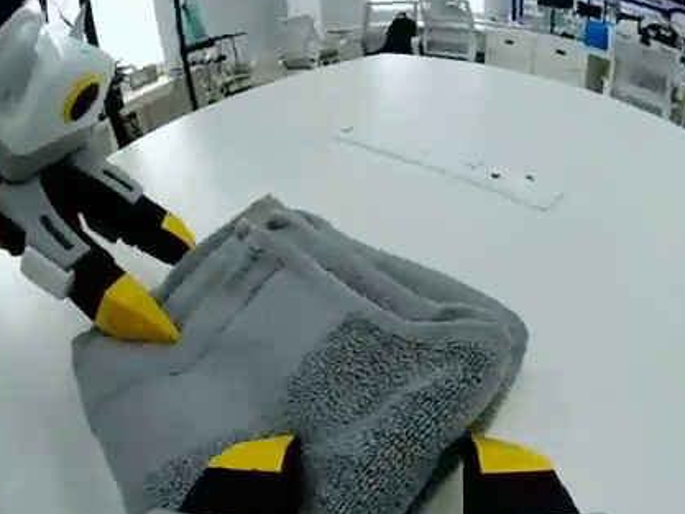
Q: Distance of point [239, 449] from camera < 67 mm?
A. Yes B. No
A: B. No
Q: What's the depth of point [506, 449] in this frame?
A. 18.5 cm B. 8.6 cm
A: B. 8.6 cm
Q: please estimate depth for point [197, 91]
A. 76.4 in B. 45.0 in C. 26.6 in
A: A. 76.4 in
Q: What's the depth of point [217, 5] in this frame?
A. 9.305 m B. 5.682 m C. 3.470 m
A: C. 3.470 m
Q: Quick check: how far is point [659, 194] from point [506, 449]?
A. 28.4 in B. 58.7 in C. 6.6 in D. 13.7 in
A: D. 13.7 in
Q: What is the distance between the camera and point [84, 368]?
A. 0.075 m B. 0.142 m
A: B. 0.142 m
